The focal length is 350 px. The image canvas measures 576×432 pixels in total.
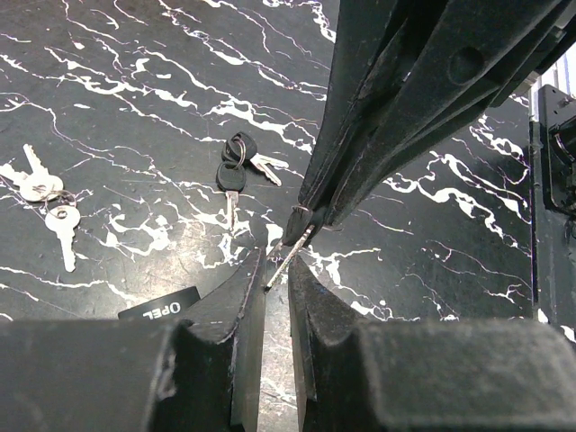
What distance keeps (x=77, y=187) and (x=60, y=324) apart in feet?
0.77

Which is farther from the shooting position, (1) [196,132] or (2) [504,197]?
(2) [504,197]

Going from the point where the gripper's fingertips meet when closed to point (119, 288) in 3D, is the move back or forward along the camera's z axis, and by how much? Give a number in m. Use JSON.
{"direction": "forward", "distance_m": 0.069}

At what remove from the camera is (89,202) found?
0.765 ft

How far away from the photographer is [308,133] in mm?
313

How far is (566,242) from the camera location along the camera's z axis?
36.3 centimetres

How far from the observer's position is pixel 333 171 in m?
0.13

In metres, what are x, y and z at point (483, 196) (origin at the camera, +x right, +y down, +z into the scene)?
(0.202, -0.022, 0.350)

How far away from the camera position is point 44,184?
0.23 metres

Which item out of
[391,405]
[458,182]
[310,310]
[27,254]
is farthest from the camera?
[458,182]

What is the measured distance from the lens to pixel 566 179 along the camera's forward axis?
39.1cm

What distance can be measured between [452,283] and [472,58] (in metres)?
0.25

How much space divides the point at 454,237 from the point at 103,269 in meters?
0.28

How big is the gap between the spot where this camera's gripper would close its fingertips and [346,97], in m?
0.07

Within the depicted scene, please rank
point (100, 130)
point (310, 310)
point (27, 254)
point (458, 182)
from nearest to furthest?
point (310, 310), point (27, 254), point (100, 130), point (458, 182)

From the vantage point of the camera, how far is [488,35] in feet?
0.27

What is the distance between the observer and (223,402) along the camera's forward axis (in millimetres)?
63

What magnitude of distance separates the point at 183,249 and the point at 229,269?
34 millimetres

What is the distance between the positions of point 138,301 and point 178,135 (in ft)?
0.42

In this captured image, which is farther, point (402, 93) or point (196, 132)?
point (196, 132)

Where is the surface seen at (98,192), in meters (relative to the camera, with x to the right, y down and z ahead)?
(-0.124, -0.018, 0.238)

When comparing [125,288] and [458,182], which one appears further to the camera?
[458,182]

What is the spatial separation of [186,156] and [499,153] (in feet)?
1.09

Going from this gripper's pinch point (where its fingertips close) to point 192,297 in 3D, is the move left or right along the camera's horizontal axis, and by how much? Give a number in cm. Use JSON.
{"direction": "left", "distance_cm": 5.1}

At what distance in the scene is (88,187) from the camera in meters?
0.24

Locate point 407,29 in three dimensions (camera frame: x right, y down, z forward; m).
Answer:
(0.038, -0.057, 0.104)

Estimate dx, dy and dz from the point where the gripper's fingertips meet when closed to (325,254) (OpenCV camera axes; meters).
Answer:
(0.035, 0.009, 0.122)
